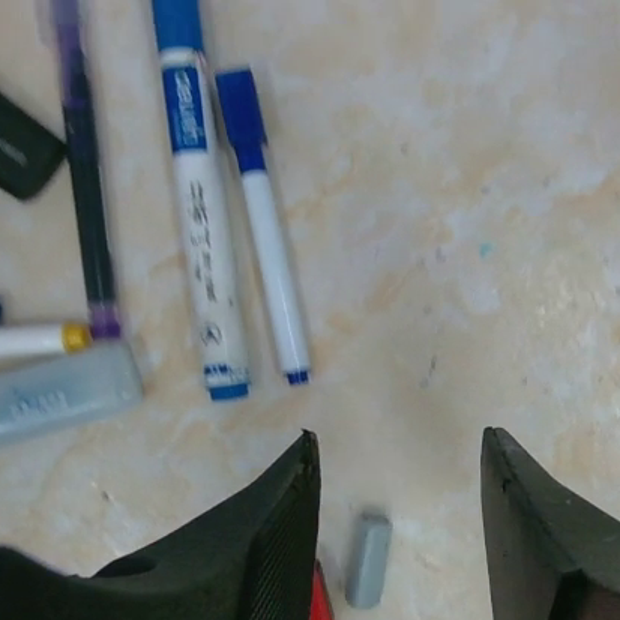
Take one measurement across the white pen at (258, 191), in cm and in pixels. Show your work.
Physical size: about 10.3 cm
Edges: (232, 71), (300, 382)
Size in the image = sqrt((300 - 232)^2 + (382 - 71)^2) = 318 px
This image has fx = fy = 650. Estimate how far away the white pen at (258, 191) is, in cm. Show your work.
Distance = focal length * physical size / size in the image = 650 * 10.3 / 318 = 21.1 cm
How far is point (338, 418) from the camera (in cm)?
22.9
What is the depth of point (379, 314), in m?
0.23
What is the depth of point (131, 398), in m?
0.21
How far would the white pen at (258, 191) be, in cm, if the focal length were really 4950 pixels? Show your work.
Distance = focal length * physical size / size in the image = 4950 * 10.3 / 318 = 160.3 cm
